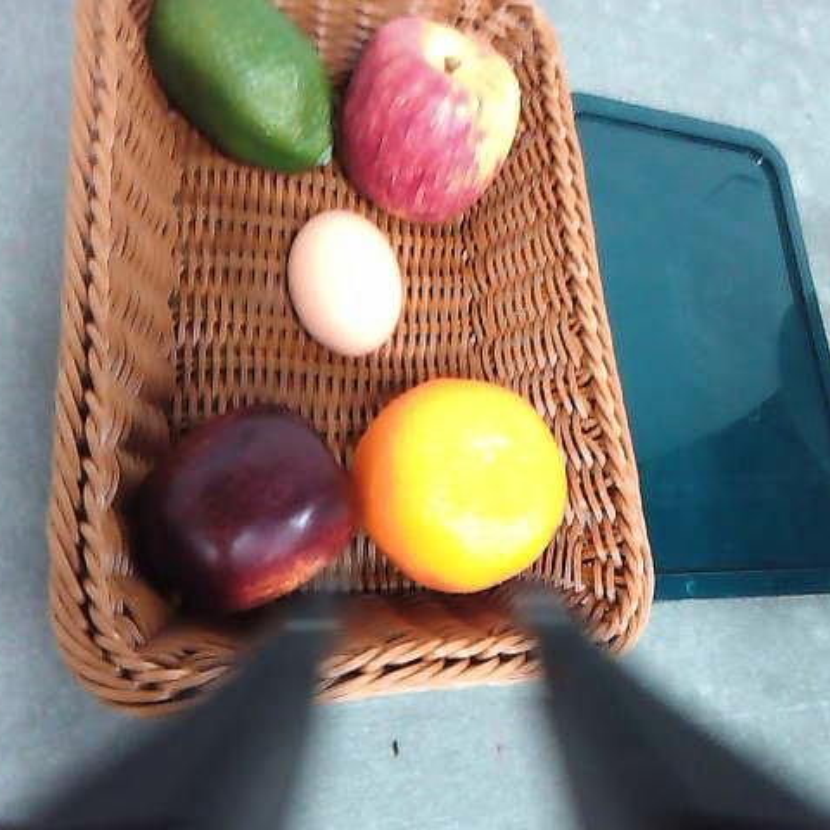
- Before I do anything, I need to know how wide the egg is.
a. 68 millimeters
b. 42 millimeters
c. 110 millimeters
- b
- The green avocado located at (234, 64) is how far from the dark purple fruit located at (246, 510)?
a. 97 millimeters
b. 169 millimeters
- b
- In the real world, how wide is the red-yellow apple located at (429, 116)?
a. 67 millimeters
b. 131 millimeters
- a
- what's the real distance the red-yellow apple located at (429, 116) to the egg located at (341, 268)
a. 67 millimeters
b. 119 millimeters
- a
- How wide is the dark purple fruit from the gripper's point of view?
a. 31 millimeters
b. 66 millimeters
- b
